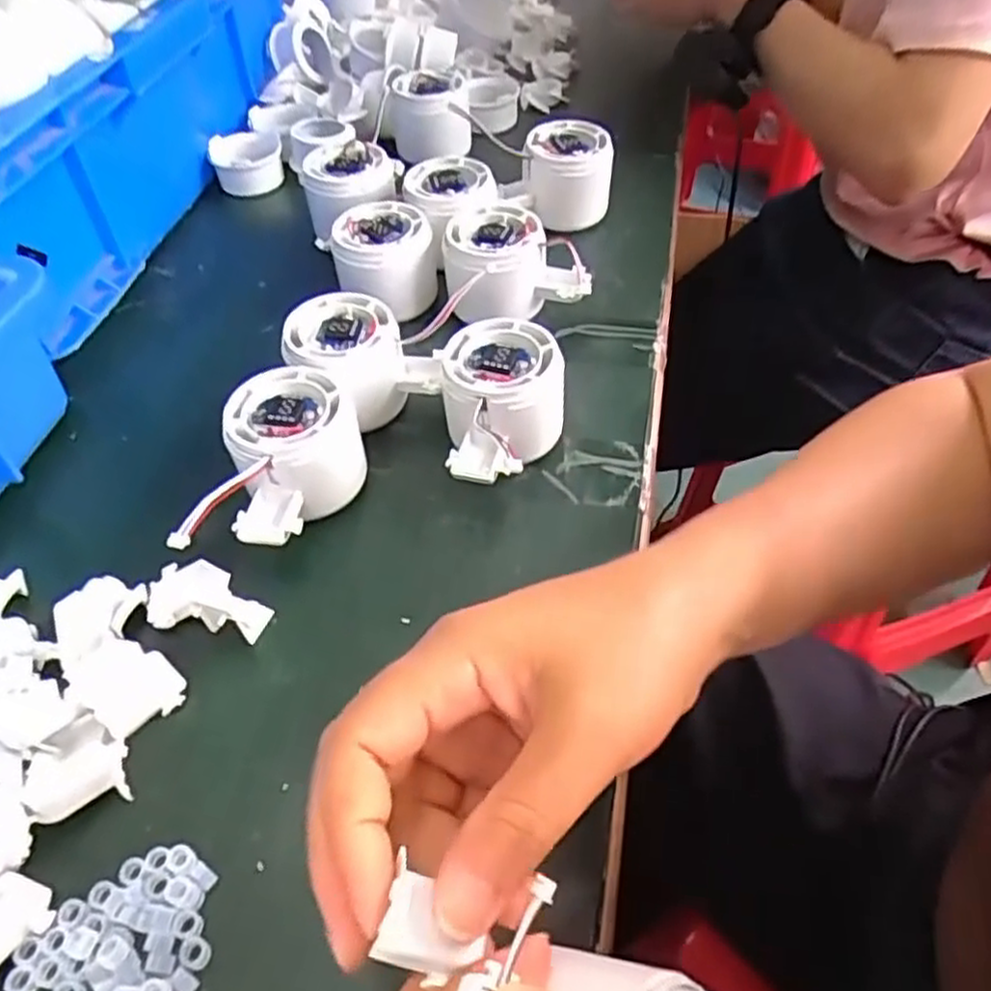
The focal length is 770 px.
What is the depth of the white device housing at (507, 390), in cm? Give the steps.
Edge pixels: (492, 318), (492, 483)
Real size ≈ 7.9 cm
Apparent size = 483 - 318 = 165 px
Distance from the camera = focal length × real size / apparent size = 770 × 7.9 / 165 = 36.9 cm
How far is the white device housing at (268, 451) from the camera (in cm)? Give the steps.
Edge pixels: (167, 546), (345, 389)
Real size ≈ 11.0 cm
Apparent size = √((345 - 167)² + (546 - 389)²) = 237 px
Distance from the camera = focal length × real size / apparent size = 770 × 11.0 / 237 = 35.7 cm
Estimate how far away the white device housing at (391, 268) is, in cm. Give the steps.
Edge pixels: (397, 200), (397, 321)
Real size ≈ 7.1 cm
Apparent size = 321 - 200 = 121 px
Distance from the camera = focal length × real size / apparent size = 770 × 7.1 / 121 = 45.2 cm
